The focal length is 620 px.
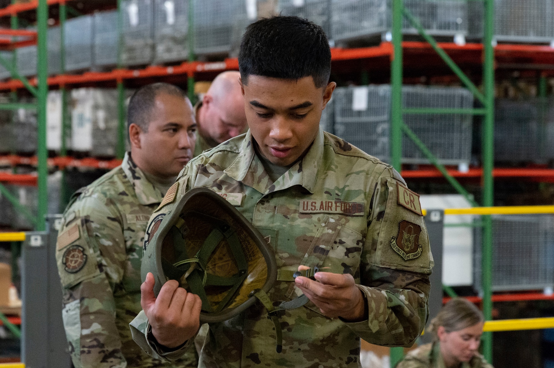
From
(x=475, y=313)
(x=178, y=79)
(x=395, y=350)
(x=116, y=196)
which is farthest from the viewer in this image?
(x=178, y=79)

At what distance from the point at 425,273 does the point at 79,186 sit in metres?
7.46

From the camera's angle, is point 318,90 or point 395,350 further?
point 395,350

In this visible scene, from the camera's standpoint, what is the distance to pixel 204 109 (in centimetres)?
315

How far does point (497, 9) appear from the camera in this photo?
220 inches

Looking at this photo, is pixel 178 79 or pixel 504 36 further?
pixel 178 79

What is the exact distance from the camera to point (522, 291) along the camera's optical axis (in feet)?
17.7

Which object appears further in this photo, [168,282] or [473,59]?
[473,59]

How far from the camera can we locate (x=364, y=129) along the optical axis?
212 inches

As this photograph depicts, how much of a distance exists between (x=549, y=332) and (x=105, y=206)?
176 inches

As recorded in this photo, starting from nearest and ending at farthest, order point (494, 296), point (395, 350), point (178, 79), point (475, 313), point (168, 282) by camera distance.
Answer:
1. point (168, 282)
2. point (475, 313)
3. point (395, 350)
4. point (494, 296)
5. point (178, 79)

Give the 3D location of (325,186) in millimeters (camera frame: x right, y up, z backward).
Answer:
(112, -5, -1437)

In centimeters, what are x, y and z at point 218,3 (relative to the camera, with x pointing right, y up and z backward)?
(-61, 188, -640)

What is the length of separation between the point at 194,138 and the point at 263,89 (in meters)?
1.16

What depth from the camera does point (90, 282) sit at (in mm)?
1996

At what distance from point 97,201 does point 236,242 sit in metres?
0.88

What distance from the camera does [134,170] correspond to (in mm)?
2320

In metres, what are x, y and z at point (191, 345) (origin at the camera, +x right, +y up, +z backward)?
(-0.29, -0.55, -2.11)

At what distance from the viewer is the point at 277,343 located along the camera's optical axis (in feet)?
4.44

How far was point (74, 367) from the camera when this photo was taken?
223 cm

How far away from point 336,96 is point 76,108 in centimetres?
365

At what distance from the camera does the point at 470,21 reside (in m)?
5.62

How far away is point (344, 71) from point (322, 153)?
5416 mm
